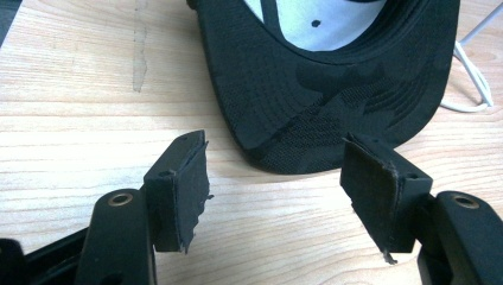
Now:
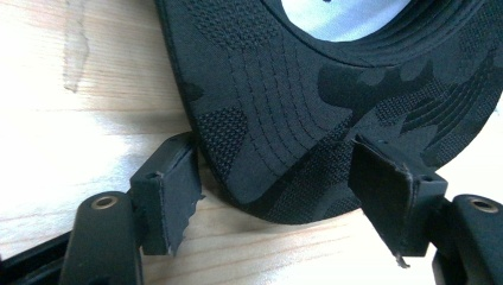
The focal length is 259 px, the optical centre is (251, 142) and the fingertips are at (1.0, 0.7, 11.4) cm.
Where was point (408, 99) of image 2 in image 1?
[366, 89]
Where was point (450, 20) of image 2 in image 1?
[394, 35]
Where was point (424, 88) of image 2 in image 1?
[378, 82]
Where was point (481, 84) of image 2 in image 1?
[426, 81]
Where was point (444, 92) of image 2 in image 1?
[395, 85]
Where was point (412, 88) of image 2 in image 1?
[368, 81]
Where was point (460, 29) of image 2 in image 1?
[401, 40]
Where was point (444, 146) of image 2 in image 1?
[402, 128]
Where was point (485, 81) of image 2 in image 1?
[430, 79]
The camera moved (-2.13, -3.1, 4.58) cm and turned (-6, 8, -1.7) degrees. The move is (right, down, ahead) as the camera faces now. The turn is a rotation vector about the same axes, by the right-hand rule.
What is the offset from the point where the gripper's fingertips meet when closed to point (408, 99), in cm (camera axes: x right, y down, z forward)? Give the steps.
Match in image 1: (366, 89)
Lens distortion: small
Without the rotation = (366, 89) rotated by (6, -8, 1.7) degrees = (329, 66)
Shift in x = 329 − 408 = -79 px
Pixels from centre = 329 − 251 = 78 px
Depth = (focal length × move right − pixels from centre × move ahead) / shift = (259 × (-2.13) − 78 × 4.58) / (-79) = (-551.67 − 357.24) / (-79) = -908.91 / (-79) = 11.5 cm
Right of the camera ≈ 7.1 cm
Down from the camera ≈ -2.0 cm
Offset = (right, down, depth) − fingertips = (7.1, -2.0, 11.5) − (1.0, 0.7, 11.4) = (6.1, -2.7, 0.1) cm
Between the fingers? no
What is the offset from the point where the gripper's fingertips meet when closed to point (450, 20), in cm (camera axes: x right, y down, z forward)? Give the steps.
Match in image 1: (394, 35)
Lens distortion: small
Without the rotation = (394, 35) rotated by (6, -8, 1.7) degrees = (359, 14)
Shift in x = 359 − 450 = -91 px
Pixels from centre = 359 − 251 = 108 px
Depth = (focal length × move right − pixels from centre × move ahead) / shift = (259 × (-2.13) − 108 × 4.58) / (-91) = (-551.67 − 494.64) / (-91) = -1046.31 / (-91) = 11.5 cm
Right of the camera = (x − centre x) × depth / focal length = (450 − 251) × 11.5 / 259 = 8.8 cm
Down from the camera = (y − centre y) × depth / focal length = (20 − 142) × 11.5 / 259 = -5.4 cm
Offset = (right, down, depth) − fingertips = (8.8, -5.4, 11.5) − (1.0, 0.7, 11.4) = (7.8, -6.1, 0.1) cm
Between the fingers? no
